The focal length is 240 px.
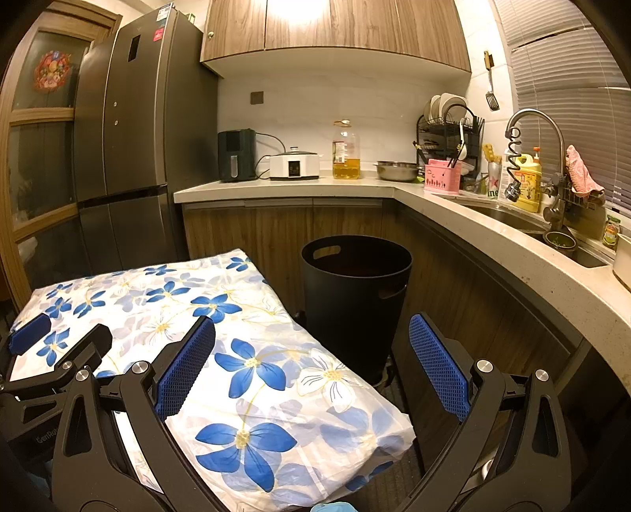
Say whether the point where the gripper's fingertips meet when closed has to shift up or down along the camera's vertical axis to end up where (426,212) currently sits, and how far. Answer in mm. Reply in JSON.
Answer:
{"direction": "up", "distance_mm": 143}

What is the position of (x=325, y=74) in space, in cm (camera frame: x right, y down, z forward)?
(8.5, -112.9, 123.3)

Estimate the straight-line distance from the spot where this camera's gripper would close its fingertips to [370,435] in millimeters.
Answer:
181

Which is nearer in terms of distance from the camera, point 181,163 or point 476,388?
point 476,388

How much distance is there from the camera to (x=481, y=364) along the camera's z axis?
6.5 cm

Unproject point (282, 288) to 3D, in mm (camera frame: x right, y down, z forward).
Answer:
(-141, 179, 1129)

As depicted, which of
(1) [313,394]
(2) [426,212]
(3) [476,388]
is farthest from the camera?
(2) [426,212]

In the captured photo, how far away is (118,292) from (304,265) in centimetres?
44.0

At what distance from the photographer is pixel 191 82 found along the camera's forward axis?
35.93 inches

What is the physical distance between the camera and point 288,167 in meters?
1.15

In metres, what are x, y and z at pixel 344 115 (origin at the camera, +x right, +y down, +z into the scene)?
(0.200, -0.851, 1.331)

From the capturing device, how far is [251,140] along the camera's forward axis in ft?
4.06

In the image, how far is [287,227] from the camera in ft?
3.36

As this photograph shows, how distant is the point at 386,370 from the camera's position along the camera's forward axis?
544 mm

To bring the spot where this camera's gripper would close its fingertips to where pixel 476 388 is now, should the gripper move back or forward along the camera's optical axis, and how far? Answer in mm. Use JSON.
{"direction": "back", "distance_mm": 71}

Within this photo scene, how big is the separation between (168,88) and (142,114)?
17.3 centimetres

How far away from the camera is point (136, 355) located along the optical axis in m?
0.26

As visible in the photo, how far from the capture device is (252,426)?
202 mm

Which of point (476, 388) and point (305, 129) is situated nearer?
point (476, 388)

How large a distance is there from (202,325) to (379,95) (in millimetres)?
1633

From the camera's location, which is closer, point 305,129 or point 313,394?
point 313,394

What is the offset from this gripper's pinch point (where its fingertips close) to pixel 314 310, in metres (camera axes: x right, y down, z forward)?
(0.003, 0.078, 0.317)

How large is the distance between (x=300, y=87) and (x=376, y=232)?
1.05 meters

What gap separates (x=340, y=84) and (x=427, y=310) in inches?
54.80

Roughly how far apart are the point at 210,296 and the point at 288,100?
1.35 metres

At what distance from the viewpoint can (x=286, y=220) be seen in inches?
39.89

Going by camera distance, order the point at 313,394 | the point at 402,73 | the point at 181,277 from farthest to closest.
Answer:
the point at 402,73 → the point at 181,277 → the point at 313,394
